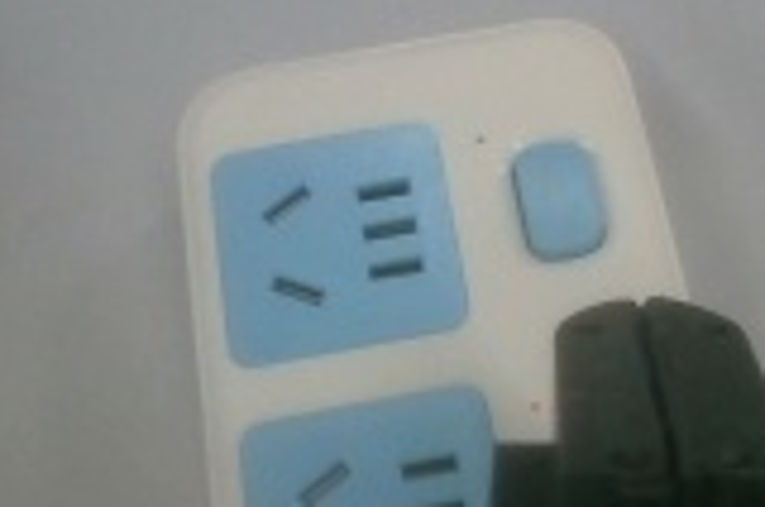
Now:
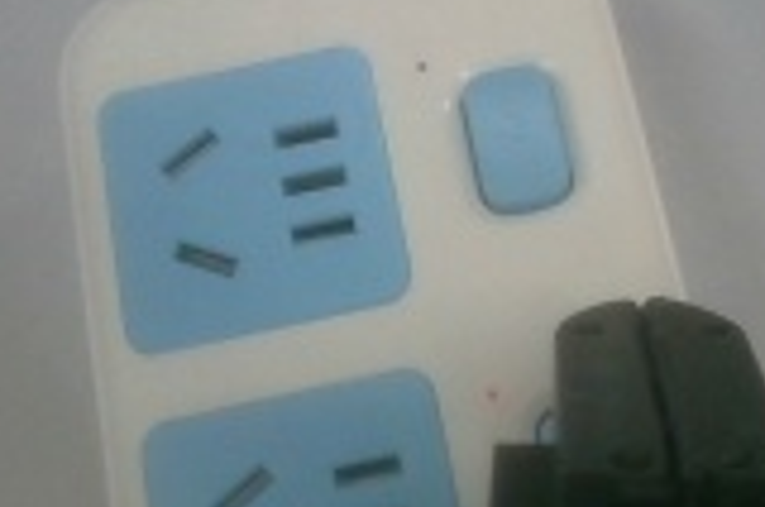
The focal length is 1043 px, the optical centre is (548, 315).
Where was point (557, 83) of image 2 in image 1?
[592, 156]
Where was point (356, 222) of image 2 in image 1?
[423, 263]
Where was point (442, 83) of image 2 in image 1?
[497, 153]
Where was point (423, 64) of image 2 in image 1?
[481, 137]
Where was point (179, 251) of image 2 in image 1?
[275, 283]
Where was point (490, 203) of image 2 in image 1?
[535, 251]
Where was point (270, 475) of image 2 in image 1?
[347, 469]
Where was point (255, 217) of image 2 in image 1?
[340, 257]
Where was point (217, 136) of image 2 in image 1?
[309, 190]
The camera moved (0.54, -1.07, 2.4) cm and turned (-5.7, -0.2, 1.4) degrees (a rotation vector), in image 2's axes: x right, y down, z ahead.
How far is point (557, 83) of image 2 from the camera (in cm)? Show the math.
In image 1: (592, 156)
Lens distortion: small
Without the rotation = (592, 156) rotated by (5.7, 0.2, -1.4) degrees = (591, 47)
Disparity in y = 47 − 83 = -36 px
Pixels from centre = 47 − 315 = -268 px
Depth = (focal length × move down − pixels from centre × move ahead) / disparity = (1043 × (-1.07) − (-268) × 2.4) / (-36) = (-1116.01 − (-643.2)) / (-36) = -472.81 / (-36) = 13.1 cm
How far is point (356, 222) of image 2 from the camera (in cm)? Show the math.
In image 1: (423, 263)
Lens distortion: small
Without the rotation = (423, 263) rotated by (5.7, 0.2, -1.4) degrees = (423, 161)
Disparity in x = 423 − 356 = 67 px
Pixels from centre = 423 − 548 = -125 px
Depth = (focal length × move right − pixels from centre × move ahead) / disparity = (1043 × 0.54 − (-125) × 2.4) / 67 = (563.22 − (-300)) / 67 = 863.22 / 67 = 12.9 cm
